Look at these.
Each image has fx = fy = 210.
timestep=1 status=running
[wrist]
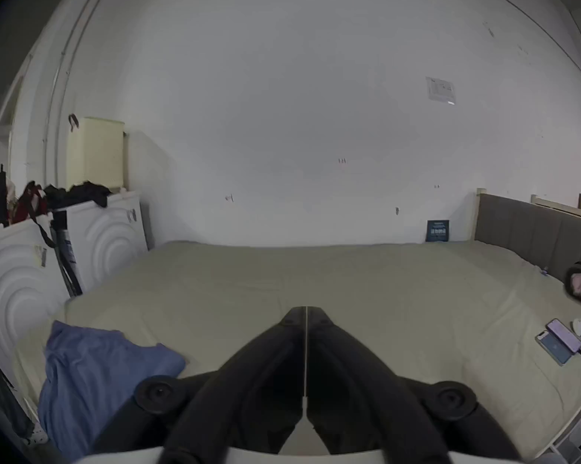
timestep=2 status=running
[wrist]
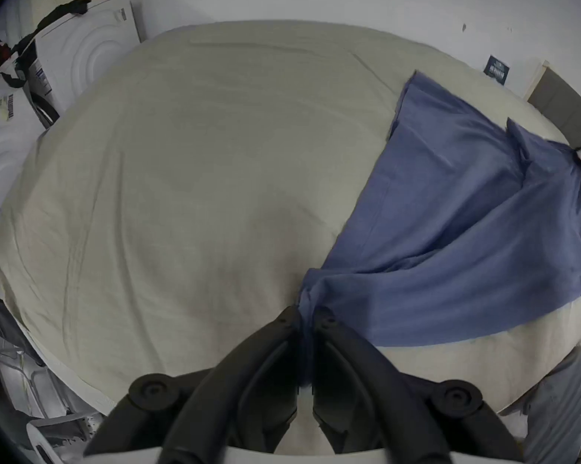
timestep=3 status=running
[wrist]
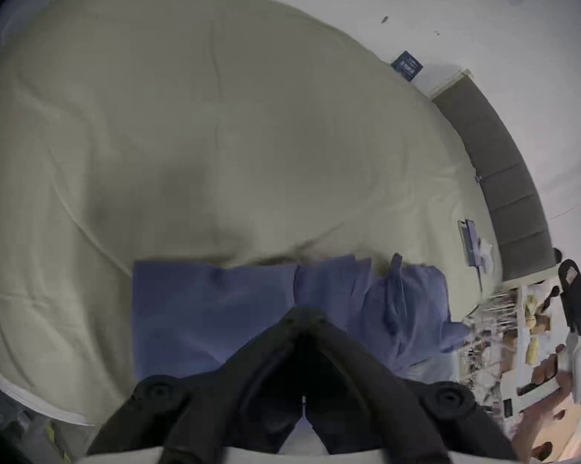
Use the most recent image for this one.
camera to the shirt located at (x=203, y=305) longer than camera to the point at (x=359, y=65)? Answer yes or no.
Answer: no
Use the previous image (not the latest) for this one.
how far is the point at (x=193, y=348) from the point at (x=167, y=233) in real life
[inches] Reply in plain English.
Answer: The real-world distance between the point at (x=167, y=233) and the point at (x=193, y=348) is approximately 3.6in.
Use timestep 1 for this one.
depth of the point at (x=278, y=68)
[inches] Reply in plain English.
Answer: The point at (x=278, y=68) has a depth from the camera of 37.7in.
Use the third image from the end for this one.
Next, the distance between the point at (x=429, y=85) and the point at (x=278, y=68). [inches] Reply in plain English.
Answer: The vector from the point at (x=429, y=85) to the point at (x=278, y=68) has a length of 36.5in.
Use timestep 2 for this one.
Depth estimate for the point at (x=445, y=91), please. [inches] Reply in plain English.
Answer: By my estimate, the point at (x=445, y=91) is 9.4in from the camera.
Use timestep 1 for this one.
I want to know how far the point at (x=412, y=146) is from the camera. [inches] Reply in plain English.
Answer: The z-distance from the camera to the point at (x=412, y=146) is 39.8in.
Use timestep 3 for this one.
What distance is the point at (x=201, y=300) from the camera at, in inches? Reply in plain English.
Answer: The camera depth at the point at (x=201, y=300) is 5.9in.
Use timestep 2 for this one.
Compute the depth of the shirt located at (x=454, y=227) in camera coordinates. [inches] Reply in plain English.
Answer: The shirt located at (x=454, y=227) appears at a camera distance of 6.1in.
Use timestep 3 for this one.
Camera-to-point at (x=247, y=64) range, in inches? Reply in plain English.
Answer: Seen from the camera, the point at (x=247, y=64) lies at a depth of 10.1in.
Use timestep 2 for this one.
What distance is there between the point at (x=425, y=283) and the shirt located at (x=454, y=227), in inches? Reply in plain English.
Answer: The vector from the point at (x=425, y=283) to the shirt located at (x=454, y=227) has a length of 2.6in.
